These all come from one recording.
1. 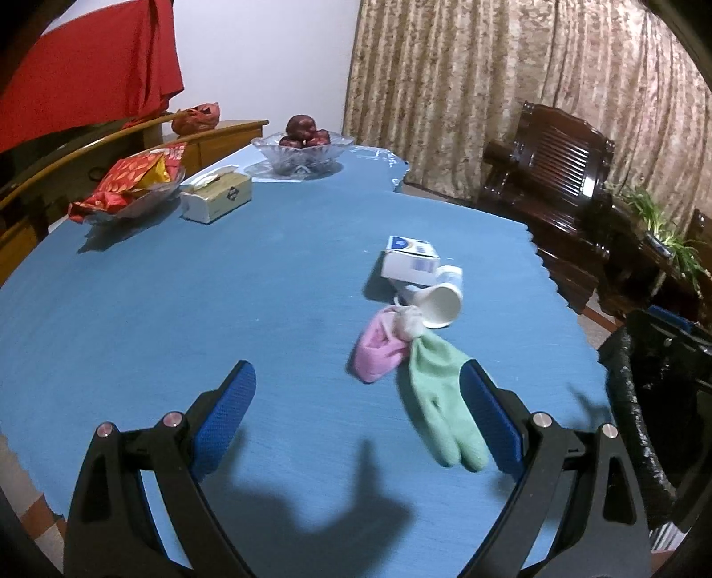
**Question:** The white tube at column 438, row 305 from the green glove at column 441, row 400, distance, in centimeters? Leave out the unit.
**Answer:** 10.0

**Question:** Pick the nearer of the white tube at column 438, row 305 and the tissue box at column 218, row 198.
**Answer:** white tube

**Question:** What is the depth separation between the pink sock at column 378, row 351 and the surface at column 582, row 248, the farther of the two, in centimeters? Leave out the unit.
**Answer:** 76.3

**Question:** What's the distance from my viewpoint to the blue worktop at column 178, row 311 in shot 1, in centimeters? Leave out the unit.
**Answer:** 25.9

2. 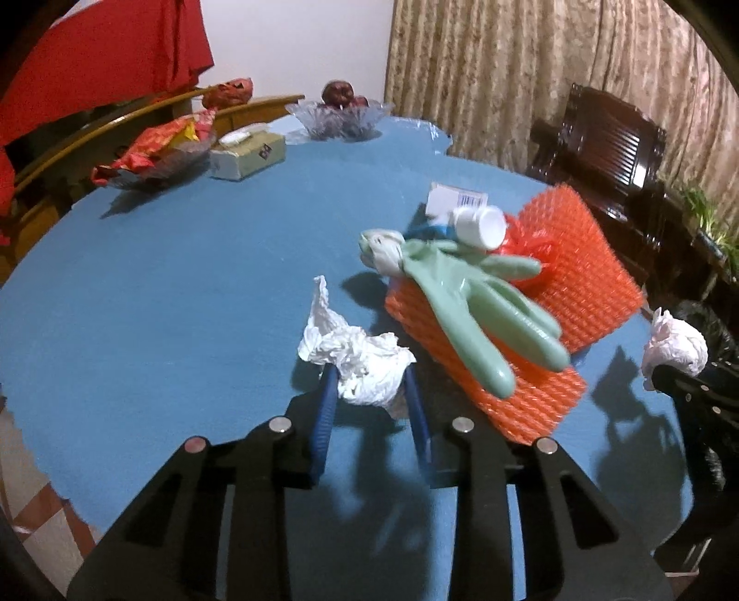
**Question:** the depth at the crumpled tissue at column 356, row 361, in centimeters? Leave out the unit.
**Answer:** 12.8

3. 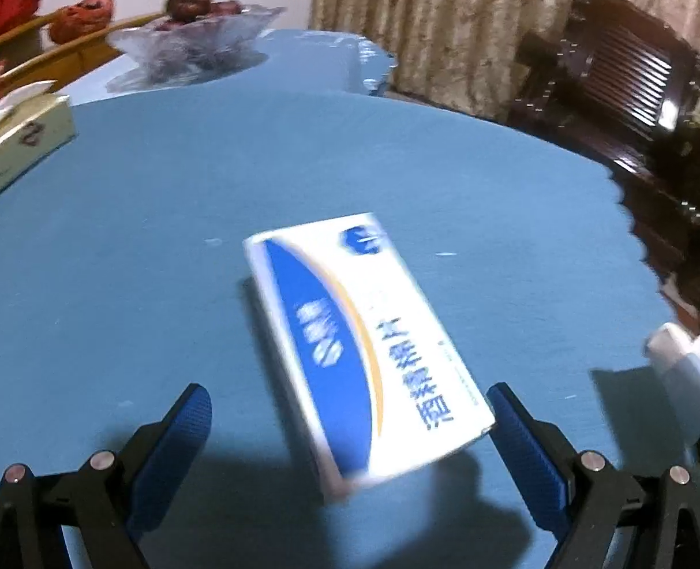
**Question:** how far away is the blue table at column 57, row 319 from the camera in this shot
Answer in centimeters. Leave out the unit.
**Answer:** 13.5

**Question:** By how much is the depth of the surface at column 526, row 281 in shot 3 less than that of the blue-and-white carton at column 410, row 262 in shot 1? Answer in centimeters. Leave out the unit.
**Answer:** 8.3

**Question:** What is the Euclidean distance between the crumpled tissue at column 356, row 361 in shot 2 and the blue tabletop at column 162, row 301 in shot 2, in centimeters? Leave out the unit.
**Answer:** 20.8

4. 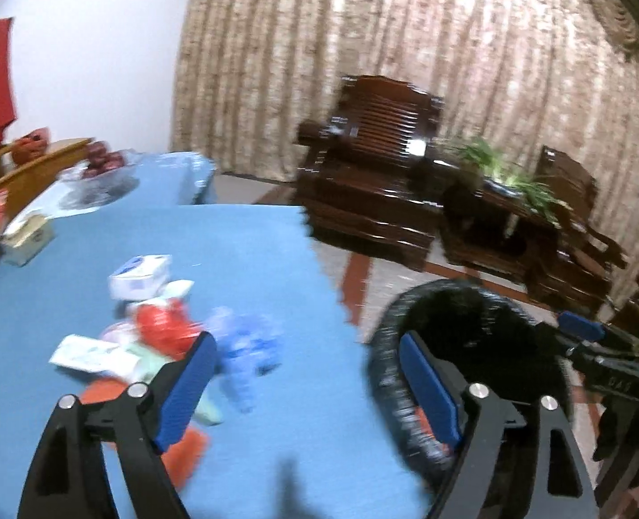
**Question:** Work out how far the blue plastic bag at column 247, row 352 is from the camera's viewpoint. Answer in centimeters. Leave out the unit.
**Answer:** 25.3

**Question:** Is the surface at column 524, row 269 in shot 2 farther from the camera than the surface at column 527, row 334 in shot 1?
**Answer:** no

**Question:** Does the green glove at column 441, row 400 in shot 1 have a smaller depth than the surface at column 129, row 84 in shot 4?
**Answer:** yes

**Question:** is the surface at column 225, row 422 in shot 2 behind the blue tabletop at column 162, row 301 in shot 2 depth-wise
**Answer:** no

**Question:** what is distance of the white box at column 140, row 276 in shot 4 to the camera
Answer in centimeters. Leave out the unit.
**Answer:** 26.8

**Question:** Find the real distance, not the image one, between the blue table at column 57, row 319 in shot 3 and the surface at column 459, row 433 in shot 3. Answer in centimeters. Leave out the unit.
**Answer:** 18.7

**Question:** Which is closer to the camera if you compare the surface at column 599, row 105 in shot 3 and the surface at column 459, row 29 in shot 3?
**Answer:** surface at column 599, row 105 in shot 3

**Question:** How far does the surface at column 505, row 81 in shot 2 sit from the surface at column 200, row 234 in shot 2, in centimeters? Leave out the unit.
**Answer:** 224.1

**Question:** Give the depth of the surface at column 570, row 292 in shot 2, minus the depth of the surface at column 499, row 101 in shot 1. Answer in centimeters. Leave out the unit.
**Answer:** -125.3

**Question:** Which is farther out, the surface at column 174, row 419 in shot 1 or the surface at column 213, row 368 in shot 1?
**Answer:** surface at column 213, row 368 in shot 1

